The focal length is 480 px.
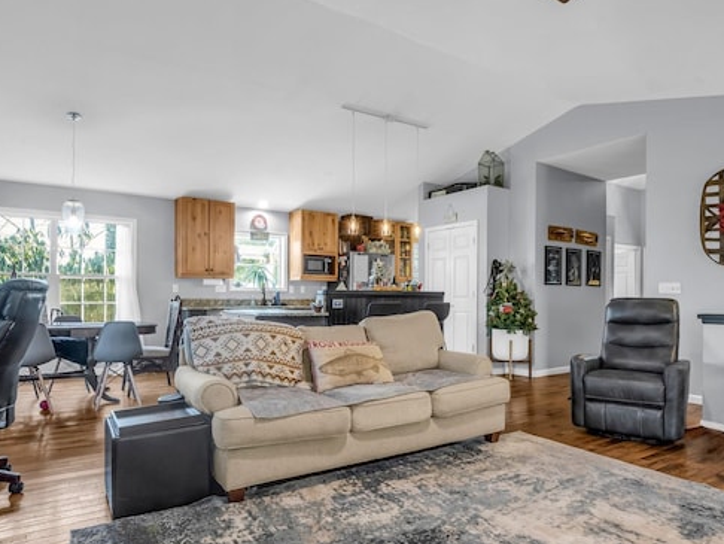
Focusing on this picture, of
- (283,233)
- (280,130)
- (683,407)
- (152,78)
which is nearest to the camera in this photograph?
(683,407)

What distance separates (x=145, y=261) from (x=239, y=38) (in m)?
3.67

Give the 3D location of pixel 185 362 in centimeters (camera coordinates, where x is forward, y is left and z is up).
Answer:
(327, 120, -62)

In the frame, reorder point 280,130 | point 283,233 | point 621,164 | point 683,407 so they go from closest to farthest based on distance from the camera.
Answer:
point 683,407
point 280,130
point 621,164
point 283,233

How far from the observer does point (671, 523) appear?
2.14 m

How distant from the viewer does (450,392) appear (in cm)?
309

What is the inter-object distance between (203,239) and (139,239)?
0.82 meters

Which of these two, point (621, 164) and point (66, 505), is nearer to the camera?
point (66, 505)

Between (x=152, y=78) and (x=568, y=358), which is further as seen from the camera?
(x=568, y=358)

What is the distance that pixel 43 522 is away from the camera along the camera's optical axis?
2242 mm

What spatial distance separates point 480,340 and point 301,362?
4000mm

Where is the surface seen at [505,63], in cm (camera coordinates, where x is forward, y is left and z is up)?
(454, -132, 190)

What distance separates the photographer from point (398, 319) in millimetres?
3830

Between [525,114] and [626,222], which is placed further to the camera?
[626,222]

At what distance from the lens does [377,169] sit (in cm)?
681

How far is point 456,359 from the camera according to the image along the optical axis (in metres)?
3.65

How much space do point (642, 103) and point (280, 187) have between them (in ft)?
14.8

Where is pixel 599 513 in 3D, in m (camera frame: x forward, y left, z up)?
(2.25, -1.15, -1.17)

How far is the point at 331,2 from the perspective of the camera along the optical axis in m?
3.76

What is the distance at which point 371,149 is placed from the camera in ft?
20.6

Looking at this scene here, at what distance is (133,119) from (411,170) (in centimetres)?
371

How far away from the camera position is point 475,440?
3426mm

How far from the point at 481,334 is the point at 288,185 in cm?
340
